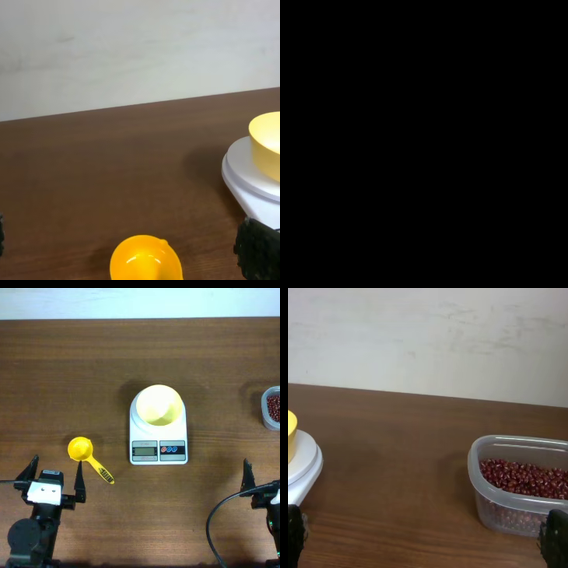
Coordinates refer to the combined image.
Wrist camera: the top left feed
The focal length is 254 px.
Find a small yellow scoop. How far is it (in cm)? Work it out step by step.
Position in the image: (145, 260)
Edge pixels: (111, 257), (177, 257)
Span in pixels = 177 − 111 = 66 px
True span ≈ 6.2 cm
Distance from the camera = focal length × true span / span in pixels = 254 × 6.2 / 66 = 23.9 cm
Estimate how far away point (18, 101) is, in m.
0.593
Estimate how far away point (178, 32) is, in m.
0.551
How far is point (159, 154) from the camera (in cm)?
43.4
